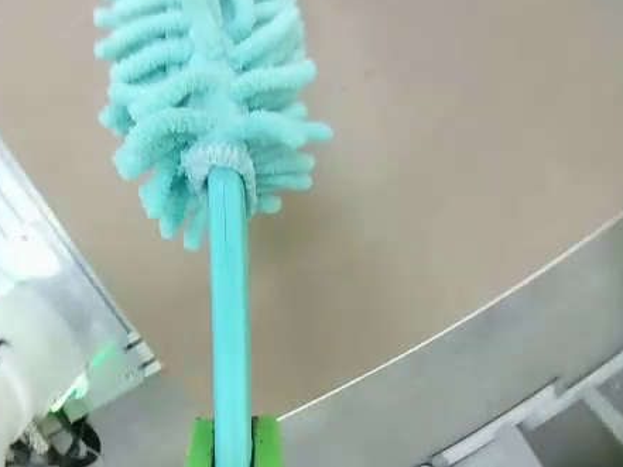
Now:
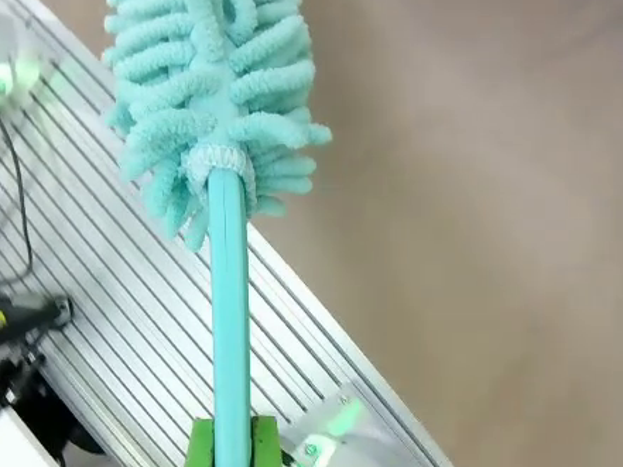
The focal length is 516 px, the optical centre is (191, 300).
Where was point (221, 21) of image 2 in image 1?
moved
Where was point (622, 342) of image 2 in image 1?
hidden
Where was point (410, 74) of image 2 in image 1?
out of view
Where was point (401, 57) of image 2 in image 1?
out of view
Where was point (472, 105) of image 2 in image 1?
out of view
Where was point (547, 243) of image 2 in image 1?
hidden
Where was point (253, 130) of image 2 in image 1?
moved
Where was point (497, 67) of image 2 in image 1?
out of view
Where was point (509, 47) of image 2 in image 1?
out of view
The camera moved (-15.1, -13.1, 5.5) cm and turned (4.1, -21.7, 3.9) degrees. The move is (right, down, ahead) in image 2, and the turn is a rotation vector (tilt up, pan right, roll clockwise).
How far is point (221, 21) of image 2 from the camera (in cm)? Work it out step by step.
In image 1: it moved, so can't triangulate
Estimated depth ≈ 13.2 cm
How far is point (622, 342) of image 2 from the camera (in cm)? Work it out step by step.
In image 1: hidden, so can't triangulate
Estimated depth ≈ 29.8 cm
